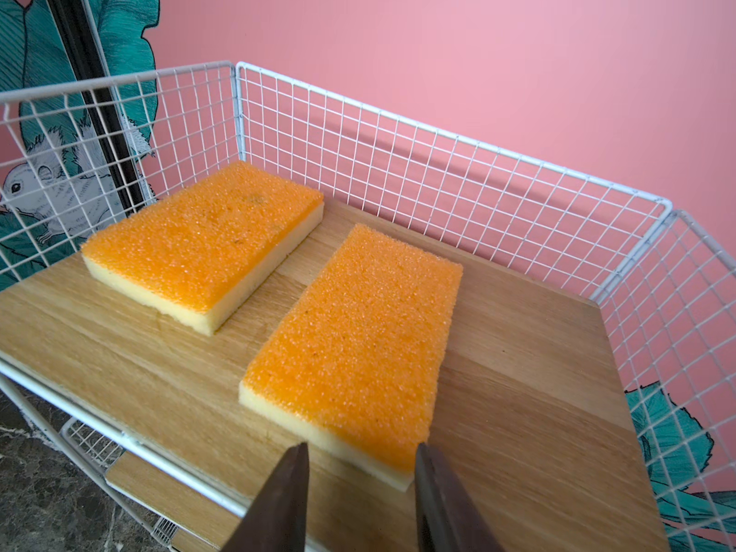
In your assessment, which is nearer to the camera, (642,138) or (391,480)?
(391,480)

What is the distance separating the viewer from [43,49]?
0.450m

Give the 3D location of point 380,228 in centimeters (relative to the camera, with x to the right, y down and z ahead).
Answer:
(0.9, -3.2, 23.1)

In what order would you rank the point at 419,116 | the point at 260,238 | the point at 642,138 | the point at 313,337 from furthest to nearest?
1. the point at 419,116
2. the point at 642,138
3. the point at 260,238
4. the point at 313,337

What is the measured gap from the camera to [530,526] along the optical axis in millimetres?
111

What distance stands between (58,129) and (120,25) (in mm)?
192

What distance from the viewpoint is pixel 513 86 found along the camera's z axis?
31.3 cm

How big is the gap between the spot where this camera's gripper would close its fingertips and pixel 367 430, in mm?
13

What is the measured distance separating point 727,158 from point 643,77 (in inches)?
3.80

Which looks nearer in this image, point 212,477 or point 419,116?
point 212,477

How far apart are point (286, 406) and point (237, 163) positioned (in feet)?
0.558

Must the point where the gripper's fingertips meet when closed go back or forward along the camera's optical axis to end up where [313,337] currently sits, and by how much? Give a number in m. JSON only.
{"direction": "forward", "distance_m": 0.034}

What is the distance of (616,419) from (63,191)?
0.787 meters

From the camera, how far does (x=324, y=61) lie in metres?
0.372

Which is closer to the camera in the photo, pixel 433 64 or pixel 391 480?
pixel 391 480

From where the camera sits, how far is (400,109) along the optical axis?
1.197 ft

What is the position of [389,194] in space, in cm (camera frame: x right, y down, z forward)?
(2.8, -10.2, 42.3)

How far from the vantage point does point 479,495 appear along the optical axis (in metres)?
0.115

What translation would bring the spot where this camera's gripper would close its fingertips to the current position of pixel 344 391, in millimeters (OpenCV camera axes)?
(-5, -13, 20)

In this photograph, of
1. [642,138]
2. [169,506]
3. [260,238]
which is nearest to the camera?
[260,238]

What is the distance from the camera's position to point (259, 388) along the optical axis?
0.108 m

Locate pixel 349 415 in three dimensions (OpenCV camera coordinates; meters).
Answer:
(-0.007, 0.046, 0.107)

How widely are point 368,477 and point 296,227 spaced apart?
0.424 feet

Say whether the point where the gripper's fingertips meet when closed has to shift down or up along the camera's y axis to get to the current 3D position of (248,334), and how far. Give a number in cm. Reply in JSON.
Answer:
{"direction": "up", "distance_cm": 2.8}

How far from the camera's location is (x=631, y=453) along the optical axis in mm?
141

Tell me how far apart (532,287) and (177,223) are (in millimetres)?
222

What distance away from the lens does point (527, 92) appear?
311 mm
